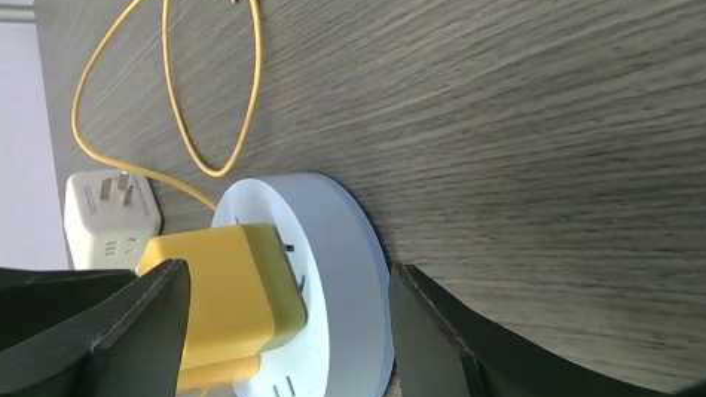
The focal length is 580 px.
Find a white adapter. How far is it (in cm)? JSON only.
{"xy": [112, 214], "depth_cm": 39.9}
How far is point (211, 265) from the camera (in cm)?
18.9
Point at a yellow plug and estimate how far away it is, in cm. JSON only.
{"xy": [247, 311], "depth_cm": 18.4}
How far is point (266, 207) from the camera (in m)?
0.211
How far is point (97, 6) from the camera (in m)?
0.516
